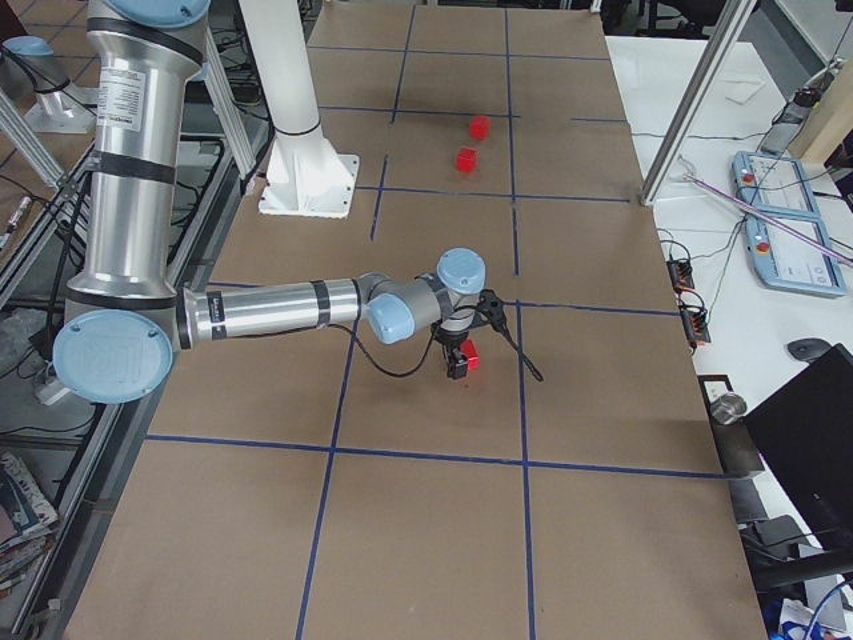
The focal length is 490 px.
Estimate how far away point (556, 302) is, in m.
1.244
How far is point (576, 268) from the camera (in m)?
1.309
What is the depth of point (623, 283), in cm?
127.6
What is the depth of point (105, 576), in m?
0.892
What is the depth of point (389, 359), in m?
1.144
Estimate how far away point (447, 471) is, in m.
1.000
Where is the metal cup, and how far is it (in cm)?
(727, 408), 108.6 cm
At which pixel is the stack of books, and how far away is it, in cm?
(36, 524), 154.4 cm
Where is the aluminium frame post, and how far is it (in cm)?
(729, 23), 102.3 cm
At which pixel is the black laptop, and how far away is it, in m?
(804, 431), 0.858 m
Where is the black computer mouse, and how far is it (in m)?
(808, 350), 1.259 m
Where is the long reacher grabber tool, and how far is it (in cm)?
(720, 192), 162.0 cm
